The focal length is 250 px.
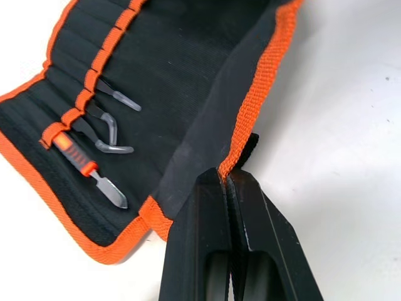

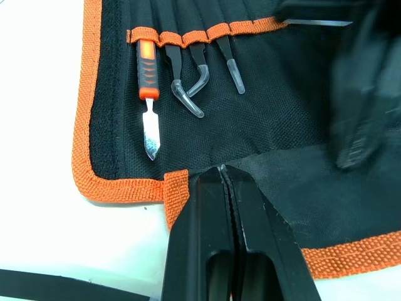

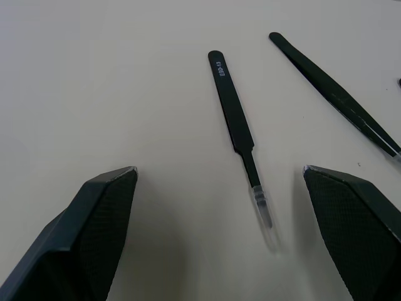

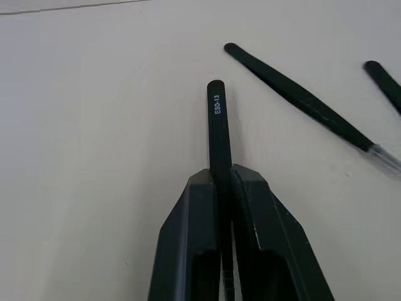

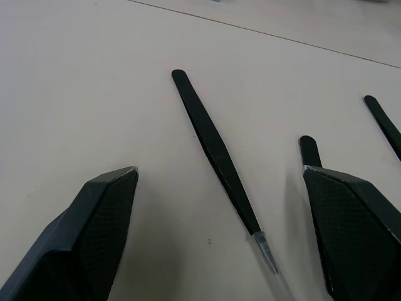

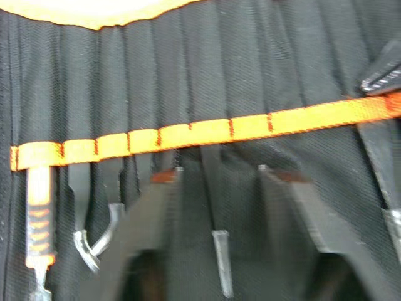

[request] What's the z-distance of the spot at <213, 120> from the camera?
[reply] 4.2 inches.
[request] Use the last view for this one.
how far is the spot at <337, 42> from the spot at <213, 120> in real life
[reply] 2.5 inches.
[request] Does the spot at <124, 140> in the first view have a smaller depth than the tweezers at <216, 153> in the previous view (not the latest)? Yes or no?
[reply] No.
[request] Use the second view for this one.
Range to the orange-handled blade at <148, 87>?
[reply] 4.5 inches.
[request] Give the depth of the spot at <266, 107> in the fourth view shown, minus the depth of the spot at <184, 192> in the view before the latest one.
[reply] 0.9 inches.
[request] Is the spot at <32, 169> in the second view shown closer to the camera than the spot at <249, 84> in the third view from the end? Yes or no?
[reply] Yes.
